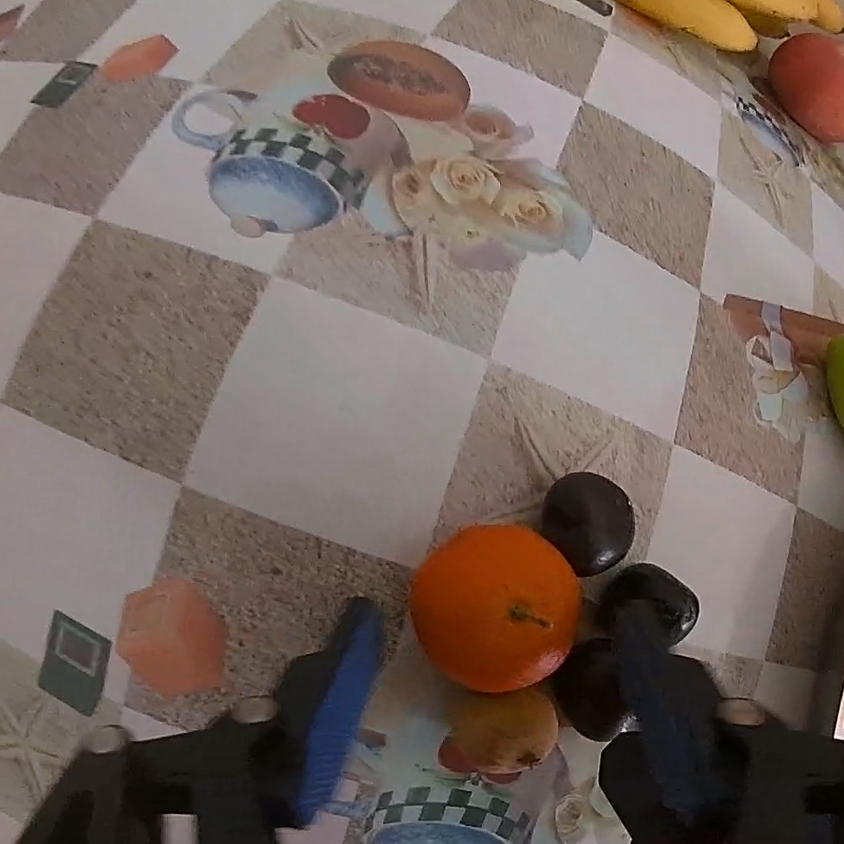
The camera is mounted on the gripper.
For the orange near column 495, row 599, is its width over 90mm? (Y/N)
N
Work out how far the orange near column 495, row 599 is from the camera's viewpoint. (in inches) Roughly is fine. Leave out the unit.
4
